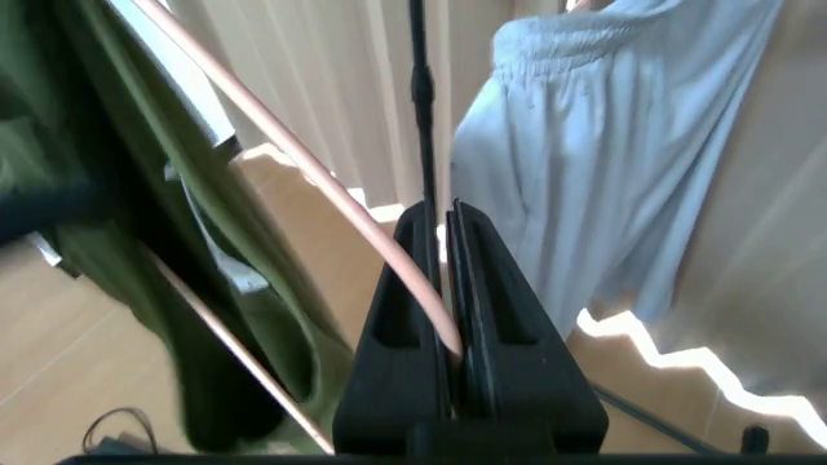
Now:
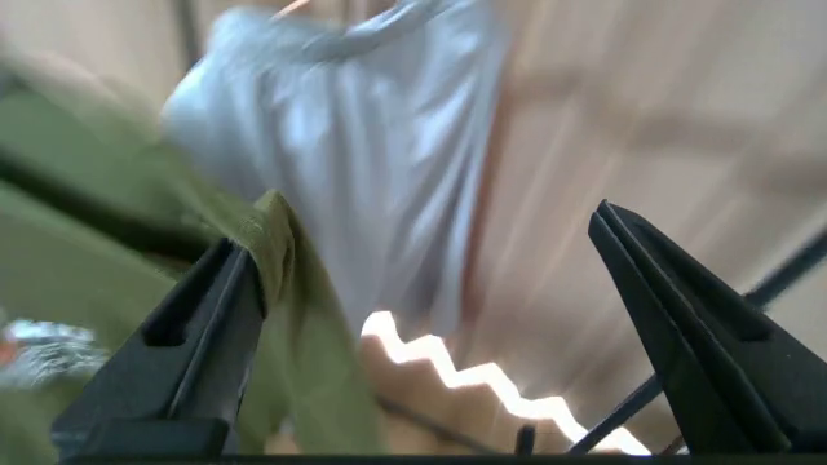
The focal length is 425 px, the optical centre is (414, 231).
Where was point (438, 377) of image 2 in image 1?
[640, 356]
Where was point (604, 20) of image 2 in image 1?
out of view
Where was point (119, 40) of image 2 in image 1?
[342, 22]
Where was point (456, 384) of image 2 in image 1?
[663, 360]
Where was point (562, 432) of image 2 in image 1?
[806, 432]
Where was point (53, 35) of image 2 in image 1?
[288, 25]
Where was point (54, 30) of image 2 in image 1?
[290, 20]
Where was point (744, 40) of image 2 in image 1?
out of view
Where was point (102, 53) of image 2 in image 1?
[327, 36]
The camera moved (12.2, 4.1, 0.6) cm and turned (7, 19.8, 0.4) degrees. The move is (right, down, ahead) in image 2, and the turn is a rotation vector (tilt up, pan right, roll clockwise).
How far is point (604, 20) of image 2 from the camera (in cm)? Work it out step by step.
Same point in image 1: out of view, so can't triangulate
Estimated depth ≈ 57.2 cm
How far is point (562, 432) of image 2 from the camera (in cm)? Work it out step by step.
Same point in image 1: (806, 432)
Lens distortion: small
With the camera's turn undone = (806, 432) rotated by (-7, -19.8, -0.4) degrees = (608, 446)
Shift in x = 608 - 562 = 46 px
Pixels from centre = 608 - 414 = 194 px
Depth = (focal length · move right - pixels from centre · move ahead) / shift = (425 · 12.2 - 194 · 0.6) / 46 = (5185 - 116.4) / 46 = 5068.6 / 46 = 110.2 cm
